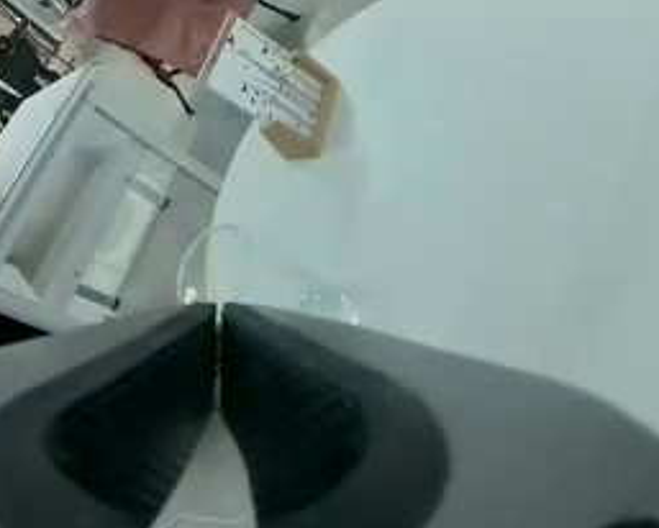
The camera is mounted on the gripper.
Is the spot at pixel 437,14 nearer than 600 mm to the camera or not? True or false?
True
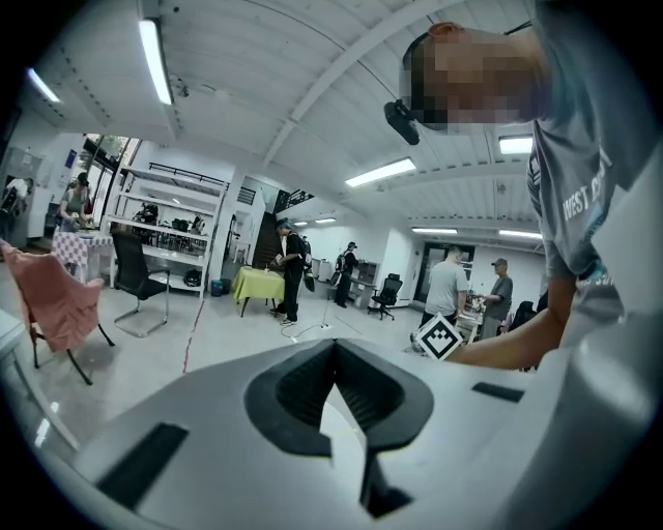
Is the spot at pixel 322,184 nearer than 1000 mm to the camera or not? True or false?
False
